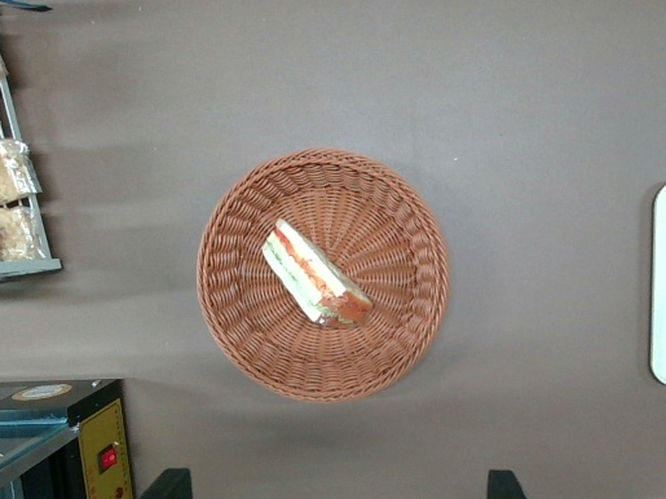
Prompt: A tally swapped the sizes of the two items. Which item, the layered sandwich or the round woven basket at (353, 206), did it record as the small one? Answer in JSON.
Response: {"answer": "the round woven basket"}

Prompt: If someone wrote a plus sign in front of their answer for the length of the round woven basket at (353, 206) minus the length of the layered sandwich, did they err? Answer in JSON.
Response: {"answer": "no"}

